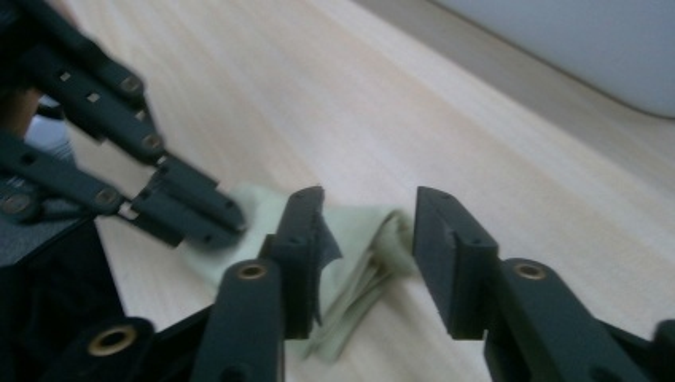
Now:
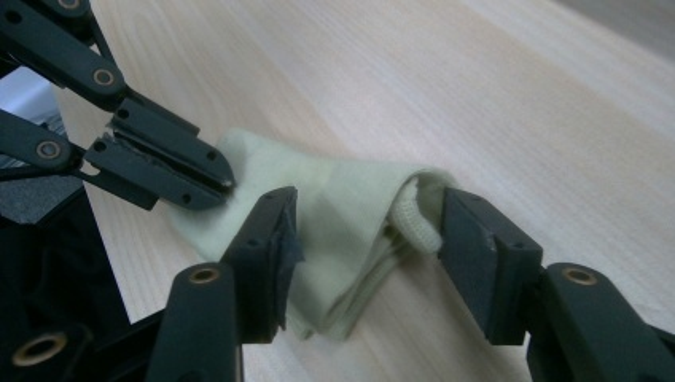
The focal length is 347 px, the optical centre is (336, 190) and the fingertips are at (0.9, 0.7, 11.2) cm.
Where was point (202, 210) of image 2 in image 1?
[217, 249]
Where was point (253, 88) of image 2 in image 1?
[257, 147]
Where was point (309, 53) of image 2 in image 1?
[305, 120]
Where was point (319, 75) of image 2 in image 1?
[313, 139]
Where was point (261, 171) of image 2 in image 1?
[268, 216]
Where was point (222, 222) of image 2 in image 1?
[235, 257]
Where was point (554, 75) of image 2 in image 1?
[499, 148]
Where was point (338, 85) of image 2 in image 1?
[329, 148]
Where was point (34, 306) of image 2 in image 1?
[21, 345]
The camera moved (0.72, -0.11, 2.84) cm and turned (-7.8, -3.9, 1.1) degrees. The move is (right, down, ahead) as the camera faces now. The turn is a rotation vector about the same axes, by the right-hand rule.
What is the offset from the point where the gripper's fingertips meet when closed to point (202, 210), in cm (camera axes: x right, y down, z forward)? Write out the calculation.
Match in image 1: (217, 249)
Lens distortion: small
Corrected for the turn = (217, 249) rotated by (7.8, 3.9, -1.1) degrees = (245, 202)
Disparity in x = 245 - 202 = 43 px
Pixels from centre = 245 - 336 = -91 px
Depth = (focal length * move right - pixels from centre * move ahead) / disparity = (347 * 0.72 - (-91) * 2.84) / 43 = (249.84 - (-258.44)) / 43 = 508.28 / 43 = 11.8 cm
Right of the camera = (x - centre x) * depth / focal length = (202 - 336) * 11.8 / 347 = -4.6 cm
Down from the camera = (y - centre y) * depth / focal length = (210 - 190) * 11.8 / 347 = 0.7 cm
From the fingertips = (right, down, depth) - fingertips = (-4.6, 0.7, 11.8) - (0.9, 0.7, 11.2) = (-5.5, 0.0, 0.6) cm
Between the fingers? no
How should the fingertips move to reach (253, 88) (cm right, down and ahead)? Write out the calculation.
Match in image 1: (257, 147)
Lens distortion: small
Corrected for the turn = (257, 147) rotated by (7.8, 3.9, -1.1) degrees = (279, 100)
Disparity in x = 279 - 253 = 26 px
Pixels from centre = 279 - 336 = -57 px
Depth = (focal length * move right - pixels from centre * move ahead) / disparity = (347 * 0.72 - (-57) * 2.84) / 26 = (249.84 - (-161.88)) / 26 = 411.72 / 26 = 15.8 cm
Right of the camera = (x - centre x) * depth / focal length = (253 - 336) * 15.8 / 347 = -3.8 cm
Down from the camera = (y - centre y) * depth / focal length = (88 - 190) * 15.8 / 347 = -4.6 cm
From the fingertips = (right, down, depth) - fingertips = (-3.8, -4.6, 15.8) - (0.9, 0.7, 11.2) = (-4.7, -5.3, 4.6) cm
Between the fingers? no
